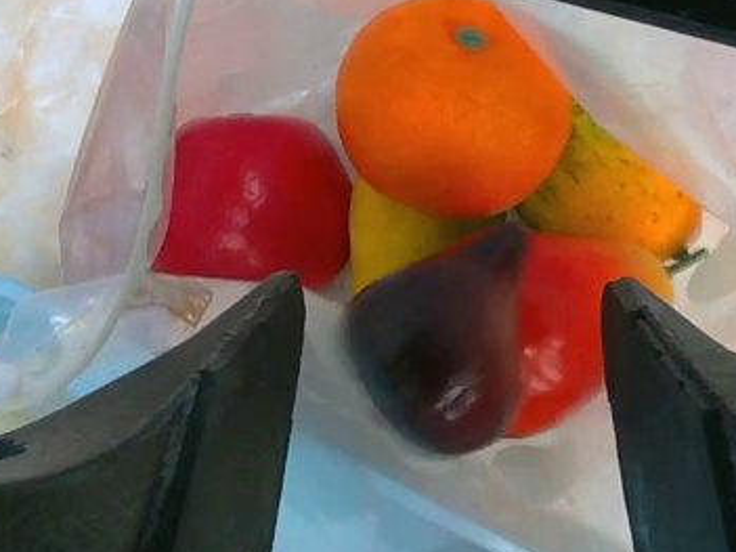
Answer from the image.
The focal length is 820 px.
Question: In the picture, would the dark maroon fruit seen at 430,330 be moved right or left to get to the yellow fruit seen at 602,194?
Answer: right

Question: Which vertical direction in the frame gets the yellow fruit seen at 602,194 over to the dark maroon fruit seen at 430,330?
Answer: down

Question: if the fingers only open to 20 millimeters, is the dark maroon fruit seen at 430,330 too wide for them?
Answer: yes

